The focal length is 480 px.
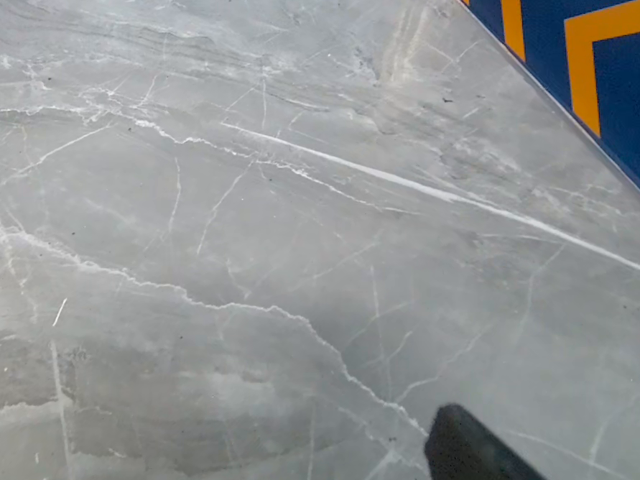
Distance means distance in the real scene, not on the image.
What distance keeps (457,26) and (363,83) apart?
0.325 ft

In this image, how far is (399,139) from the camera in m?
0.278

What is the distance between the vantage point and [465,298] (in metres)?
0.230

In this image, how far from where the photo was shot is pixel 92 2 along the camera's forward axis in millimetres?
307

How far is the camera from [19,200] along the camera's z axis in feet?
0.679

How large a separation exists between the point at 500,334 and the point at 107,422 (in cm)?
15.5

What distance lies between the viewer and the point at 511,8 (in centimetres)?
42.6

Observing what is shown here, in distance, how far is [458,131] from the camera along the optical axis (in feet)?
0.952

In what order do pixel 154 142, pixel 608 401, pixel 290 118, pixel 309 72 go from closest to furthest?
pixel 608 401
pixel 154 142
pixel 290 118
pixel 309 72

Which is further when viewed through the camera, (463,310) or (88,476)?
(463,310)

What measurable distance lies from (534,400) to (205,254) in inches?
5.18

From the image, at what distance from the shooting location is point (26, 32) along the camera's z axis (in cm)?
27.6

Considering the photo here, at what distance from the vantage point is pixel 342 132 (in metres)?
0.274

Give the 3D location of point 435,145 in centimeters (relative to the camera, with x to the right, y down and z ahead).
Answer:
(5.9, -4.9, 28.1)

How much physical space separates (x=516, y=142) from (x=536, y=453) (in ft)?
0.496

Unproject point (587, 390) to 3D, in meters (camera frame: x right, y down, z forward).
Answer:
(0.092, 0.048, 0.219)

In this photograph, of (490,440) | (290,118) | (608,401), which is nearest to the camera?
(490,440)

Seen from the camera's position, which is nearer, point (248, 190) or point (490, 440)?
point (490, 440)

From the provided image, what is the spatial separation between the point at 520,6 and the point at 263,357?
357 millimetres

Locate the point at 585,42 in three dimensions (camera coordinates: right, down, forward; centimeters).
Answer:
(17.6, -13.1, 37.4)

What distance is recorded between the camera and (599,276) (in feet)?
0.823

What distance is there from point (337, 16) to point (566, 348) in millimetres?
229

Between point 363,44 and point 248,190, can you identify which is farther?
point 363,44
